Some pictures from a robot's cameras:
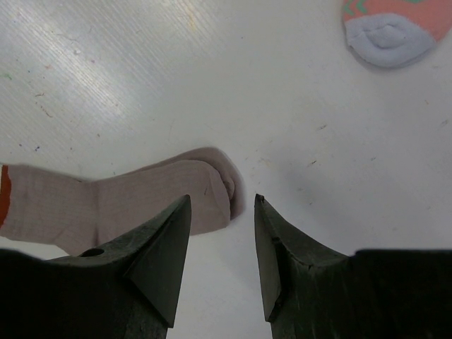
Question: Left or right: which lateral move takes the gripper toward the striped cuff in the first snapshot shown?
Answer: left

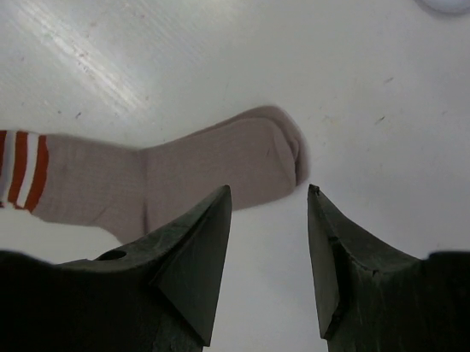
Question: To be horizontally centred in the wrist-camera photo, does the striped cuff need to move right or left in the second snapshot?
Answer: right

